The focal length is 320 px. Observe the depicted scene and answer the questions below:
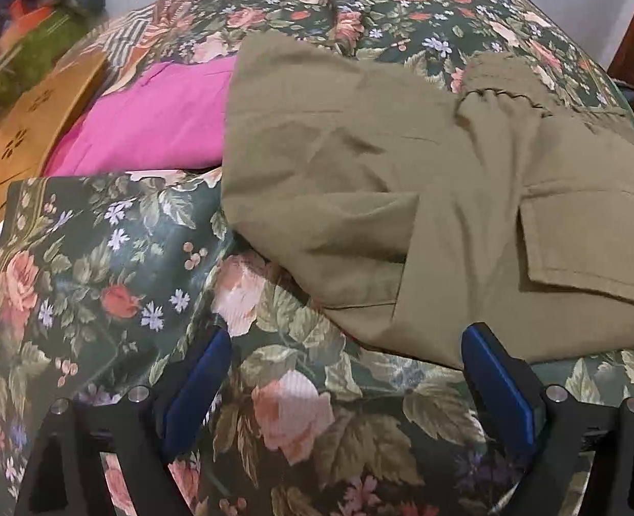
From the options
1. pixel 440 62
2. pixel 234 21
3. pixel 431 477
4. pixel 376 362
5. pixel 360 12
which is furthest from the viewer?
pixel 234 21

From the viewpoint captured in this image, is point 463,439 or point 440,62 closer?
point 463,439

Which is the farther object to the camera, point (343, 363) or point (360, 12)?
point (360, 12)

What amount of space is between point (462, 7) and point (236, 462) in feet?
1.479

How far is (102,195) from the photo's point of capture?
179mm

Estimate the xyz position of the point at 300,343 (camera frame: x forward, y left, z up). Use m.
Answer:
(0.128, 0.007, -0.036)

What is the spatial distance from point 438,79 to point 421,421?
0.258 metres

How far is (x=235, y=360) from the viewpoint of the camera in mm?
135

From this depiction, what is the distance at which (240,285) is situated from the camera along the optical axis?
154mm

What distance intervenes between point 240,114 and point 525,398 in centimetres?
18.2

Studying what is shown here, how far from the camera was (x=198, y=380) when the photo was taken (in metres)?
0.087

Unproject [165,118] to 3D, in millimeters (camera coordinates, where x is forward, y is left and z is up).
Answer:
(222, 129, 114)

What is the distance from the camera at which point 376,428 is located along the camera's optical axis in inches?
3.79

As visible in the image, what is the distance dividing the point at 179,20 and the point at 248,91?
0.489 meters

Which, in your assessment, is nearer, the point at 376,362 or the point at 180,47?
the point at 376,362

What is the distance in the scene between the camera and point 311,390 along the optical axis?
11.4cm

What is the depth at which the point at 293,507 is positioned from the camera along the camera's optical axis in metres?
0.089

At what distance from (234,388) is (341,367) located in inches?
2.08

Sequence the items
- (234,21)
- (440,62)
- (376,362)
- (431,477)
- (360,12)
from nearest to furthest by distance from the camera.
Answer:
(431,477)
(376,362)
(440,62)
(360,12)
(234,21)

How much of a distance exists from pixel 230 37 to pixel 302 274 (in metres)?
0.393

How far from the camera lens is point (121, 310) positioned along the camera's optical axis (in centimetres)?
15.0

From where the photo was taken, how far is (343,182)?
14.4cm

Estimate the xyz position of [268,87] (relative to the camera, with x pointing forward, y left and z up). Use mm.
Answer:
(164, 30, 99)
